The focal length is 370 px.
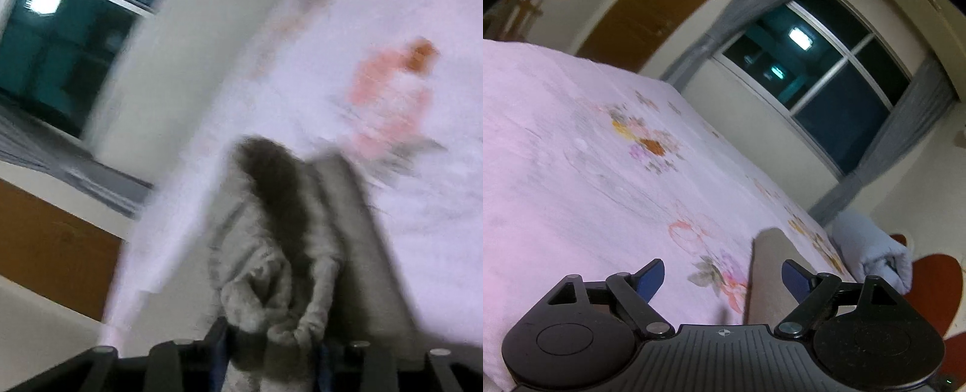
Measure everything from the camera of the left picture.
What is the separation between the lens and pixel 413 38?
0.707ft

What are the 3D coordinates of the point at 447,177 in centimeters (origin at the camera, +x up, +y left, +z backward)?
(1.0, -8.8, -14.1)

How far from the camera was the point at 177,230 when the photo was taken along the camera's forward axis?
26.93 inches

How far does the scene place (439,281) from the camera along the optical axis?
11.9cm

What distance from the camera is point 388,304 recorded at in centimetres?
12.8

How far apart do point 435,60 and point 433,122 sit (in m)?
0.049

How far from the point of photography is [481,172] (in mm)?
124

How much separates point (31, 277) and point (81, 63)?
60.64 inches

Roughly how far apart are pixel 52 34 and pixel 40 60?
6.33 inches

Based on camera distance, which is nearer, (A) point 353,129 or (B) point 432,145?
(B) point 432,145

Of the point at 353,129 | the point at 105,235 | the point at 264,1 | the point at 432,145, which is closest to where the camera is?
the point at 432,145

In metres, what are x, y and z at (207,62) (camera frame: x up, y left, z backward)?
(0.652, 0.171, -1.711)

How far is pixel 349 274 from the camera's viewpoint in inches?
5.76

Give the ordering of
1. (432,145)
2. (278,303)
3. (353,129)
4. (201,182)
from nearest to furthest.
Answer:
(278,303) → (432,145) → (353,129) → (201,182)

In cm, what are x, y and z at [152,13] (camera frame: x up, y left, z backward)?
(90.5, 44.9, -162.6)

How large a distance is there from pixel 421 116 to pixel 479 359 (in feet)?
0.429

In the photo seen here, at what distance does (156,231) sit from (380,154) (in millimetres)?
881

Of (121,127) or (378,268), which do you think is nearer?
(378,268)

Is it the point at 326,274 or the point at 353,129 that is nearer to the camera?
the point at 326,274

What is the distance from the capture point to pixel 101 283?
2.328 m

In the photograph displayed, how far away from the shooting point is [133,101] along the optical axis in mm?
1817

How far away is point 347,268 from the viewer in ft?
0.488

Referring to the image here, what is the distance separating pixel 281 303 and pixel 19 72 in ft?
7.335
